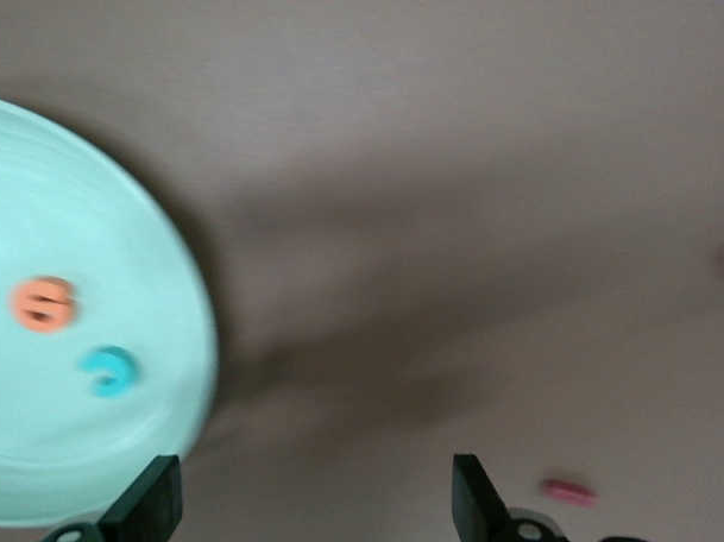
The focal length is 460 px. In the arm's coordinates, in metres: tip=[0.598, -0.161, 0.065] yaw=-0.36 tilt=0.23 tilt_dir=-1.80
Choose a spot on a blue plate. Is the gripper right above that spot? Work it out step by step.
Blue plate: pixel (73, 404)
Spot straight below the gripper: (322, 367)
Offset right in the image ≈ -0.122 m
Offset up in the image ≈ -0.010 m
Image right, in the arm's axes = (cos(yaw), sin(yaw)) = (cos(-0.36), sin(-0.36)) = (0.936, -0.352)
Image up, in the arm's axes = (-sin(yaw), cos(yaw)) = (0.352, 0.936)
Move = offset right · image right + offset up · image up = -0.122 · (0.936, -0.352) + (-0.010) · (0.352, 0.936) = (-0.118, 0.034) m
New position = tip + move = (0.598, -0.161) + (-0.118, 0.034) = (0.480, -0.127) m
Distance to move = √((-0.118)² + 0.034²) = 0.123 m
Lined up (within 0.02 m)? 0.123 ≥ 0.02, so no
